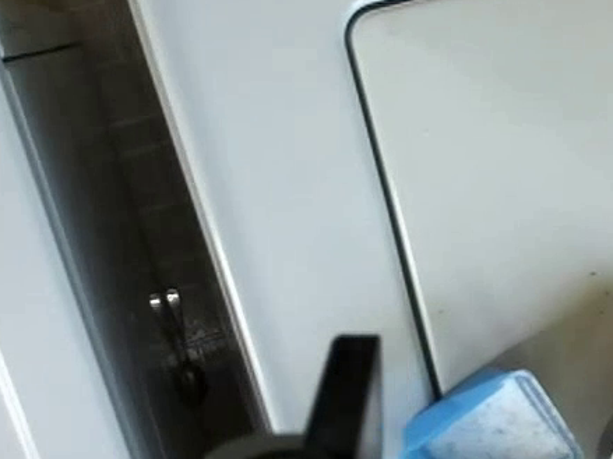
- Estimate how far from the lens pixel (x=527, y=346) is. (Unit: cm)
- The depth is 51.8 cm.
- Between pixel (x=594, y=212) and pixel (x=464, y=380), how far is it in cm?
- It's about 10.9 cm.
- Need to know how much deeper pixel (x=80, y=16) is than pixel (x=446, y=456). (Unit: cm)
- It's 82.6 cm farther away.
- I'd like the distance from the camera to pixel (x=451, y=281). (Unit: cm)
- Estimated at 50.6 cm.
- Please tell me the depth of pixel (x=464, y=380) as seen from the camera. (Unit: cm)
- It's about 51.6 cm away.
- Camera-to-pixel (x=501, y=156) range in cm?
- 49.8 cm, roughly.
